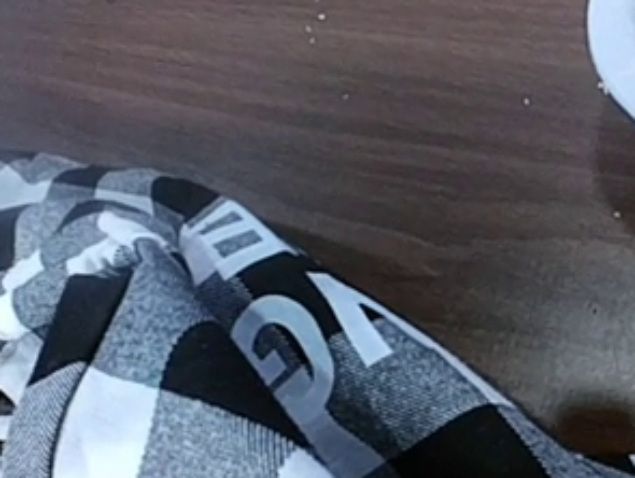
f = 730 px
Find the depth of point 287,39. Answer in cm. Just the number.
33.8
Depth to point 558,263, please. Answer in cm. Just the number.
26.0
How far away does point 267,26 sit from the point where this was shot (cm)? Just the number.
34.6
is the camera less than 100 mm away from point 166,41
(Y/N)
N
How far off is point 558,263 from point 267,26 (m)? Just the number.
0.181
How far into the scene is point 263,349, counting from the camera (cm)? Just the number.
18.2
